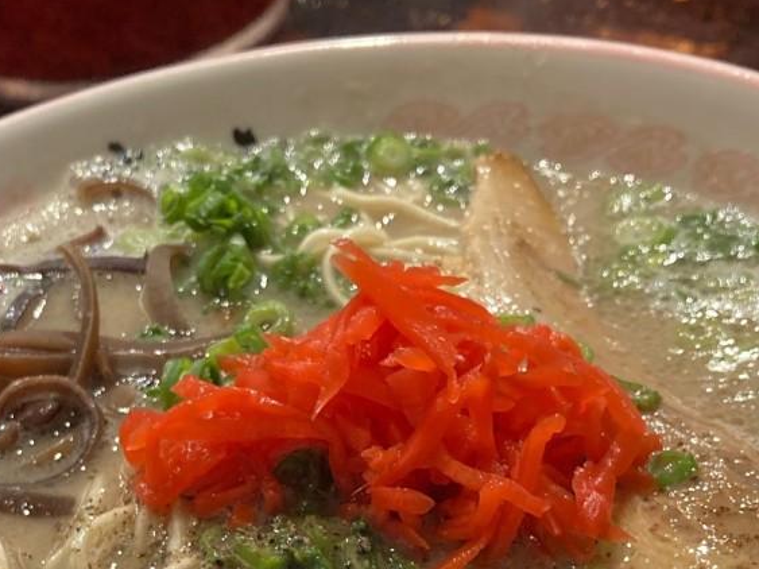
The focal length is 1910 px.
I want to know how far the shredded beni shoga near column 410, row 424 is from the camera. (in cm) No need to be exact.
24

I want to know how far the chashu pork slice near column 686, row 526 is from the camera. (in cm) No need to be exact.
24

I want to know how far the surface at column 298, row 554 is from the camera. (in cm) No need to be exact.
24

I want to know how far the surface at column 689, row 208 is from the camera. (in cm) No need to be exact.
30

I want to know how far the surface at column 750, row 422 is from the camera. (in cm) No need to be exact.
26

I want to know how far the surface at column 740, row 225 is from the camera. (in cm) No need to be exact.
29

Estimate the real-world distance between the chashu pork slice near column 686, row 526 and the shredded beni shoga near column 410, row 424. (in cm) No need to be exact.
4

